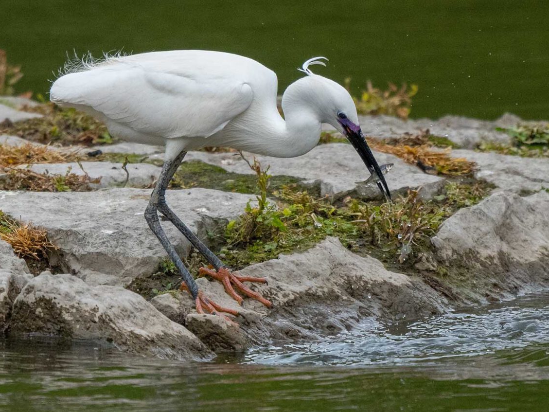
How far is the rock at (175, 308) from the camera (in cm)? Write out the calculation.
Opposite edges: (153, 297), (184, 325)
Real span ≈ 20.7 cm
Apparent span = √((184 − 153)² + (325 − 297)²) = 42 px
Focal length ≈ 1830 px
Distance = focal length × real span / apparent span = 1830 × 20.7 / 42 = 901.9 cm
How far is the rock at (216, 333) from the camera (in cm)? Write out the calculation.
Opposite edges: (185, 318), (247, 348)
Real span ≈ 32.4 cm
Apparent span = √((247 − 185)² + (348 − 318)²) = 69 px
Distance = focal length × real span / apparent span = 1830 × 32.4 / 69 = 859.3 cm
